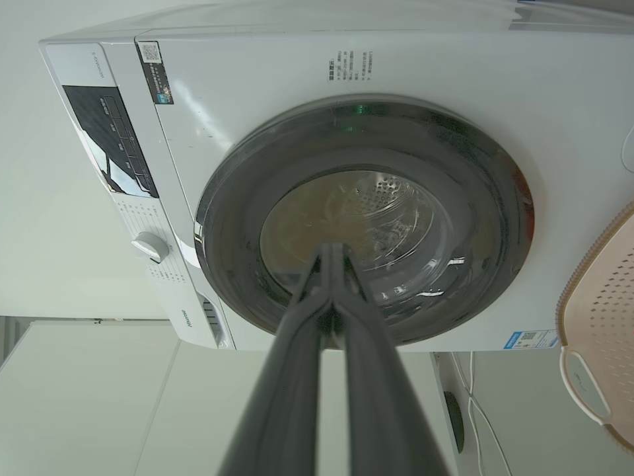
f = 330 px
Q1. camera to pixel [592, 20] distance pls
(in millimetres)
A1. approximately 347 mm

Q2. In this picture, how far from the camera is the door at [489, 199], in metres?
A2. approximately 0.416 m

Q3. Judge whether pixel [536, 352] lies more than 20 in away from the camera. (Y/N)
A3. Y

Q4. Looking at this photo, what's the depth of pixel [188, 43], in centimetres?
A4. approximately 34.0 cm

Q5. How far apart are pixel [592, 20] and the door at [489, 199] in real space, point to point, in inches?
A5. approximately 9.1 in

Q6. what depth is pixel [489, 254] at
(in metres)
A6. approximately 0.480 m

